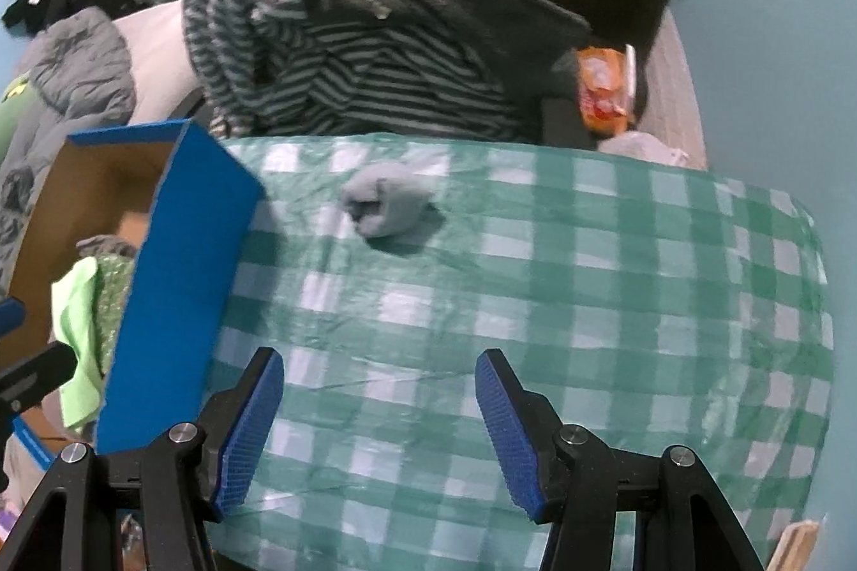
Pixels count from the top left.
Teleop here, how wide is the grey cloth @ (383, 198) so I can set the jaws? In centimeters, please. ~5.6 cm
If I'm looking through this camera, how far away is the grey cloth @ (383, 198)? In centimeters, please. ~26.5 cm
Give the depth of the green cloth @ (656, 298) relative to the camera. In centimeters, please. ~23.9 cm
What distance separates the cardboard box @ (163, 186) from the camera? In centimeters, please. ~23.3 cm
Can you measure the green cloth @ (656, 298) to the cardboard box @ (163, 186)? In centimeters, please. ~35.8 cm
